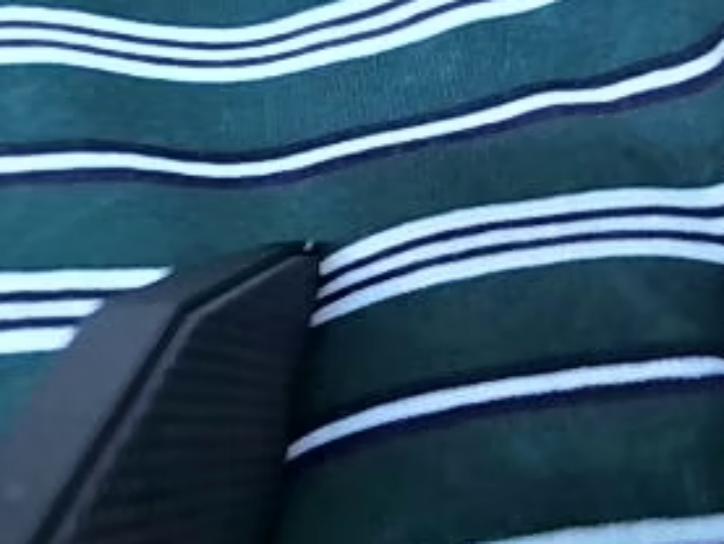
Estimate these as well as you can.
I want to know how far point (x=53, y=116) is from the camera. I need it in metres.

0.117 m.

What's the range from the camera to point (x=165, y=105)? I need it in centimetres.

11.9 cm.

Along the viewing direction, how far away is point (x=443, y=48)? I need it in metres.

0.108 m.

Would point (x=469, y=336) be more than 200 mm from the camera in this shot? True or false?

False.

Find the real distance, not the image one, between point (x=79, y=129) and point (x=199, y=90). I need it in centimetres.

1.6 cm.

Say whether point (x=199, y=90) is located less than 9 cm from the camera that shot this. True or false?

False.

